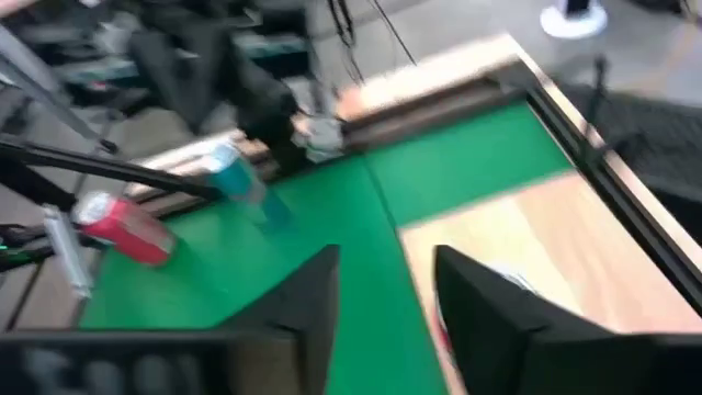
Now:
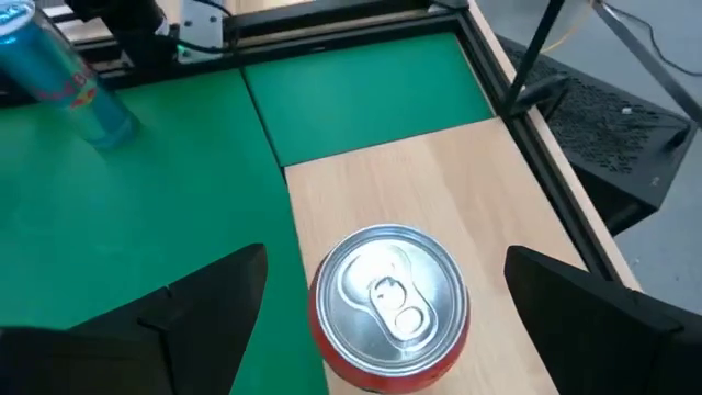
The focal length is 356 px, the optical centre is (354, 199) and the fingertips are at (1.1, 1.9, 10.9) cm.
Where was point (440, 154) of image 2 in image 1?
[527, 210]
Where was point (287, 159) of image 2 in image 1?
[399, 222]
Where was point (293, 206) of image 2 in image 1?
[407, 262]
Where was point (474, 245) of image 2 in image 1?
[569, 287]
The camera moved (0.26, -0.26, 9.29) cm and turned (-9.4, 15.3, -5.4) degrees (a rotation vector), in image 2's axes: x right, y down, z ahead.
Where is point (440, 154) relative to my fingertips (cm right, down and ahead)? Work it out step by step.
In image 1: (527, 210)
Lens distortion: small
Corrected for the turn = (527, 210) rotated by (9.4, -15.3, 5.4) degrees = (422, 163)
Disparity in x = 422 − 440 = -18 px
Pixels from centre = 422 − 354 = 68 px
Depth = (focal length × move right − pixels from centre × move ahead) / disparity = (356 × 0.26 − 68 × 9.29) / (-18) = (92.56 − 631.72) / (-18) = -539.16 / (-18) = 30.0 cm
Right of the camera = (x − centre x) × depth / focal length = (440 − 354) × 30.0 / 356 = 7.2 cm
Down from the camera = (y − centre y) × depth / focal length = (154 − 199) × 30.0 / 356 = -3.8 cm
From the fingertips = (right, down, depth) − fingertips = (7.2, -3.8, 30.0) − (1.1, 1.9, 10.9) = (6.1, -5.7, 19.1) cm
If I closed now, would that point be between the fingertips? no
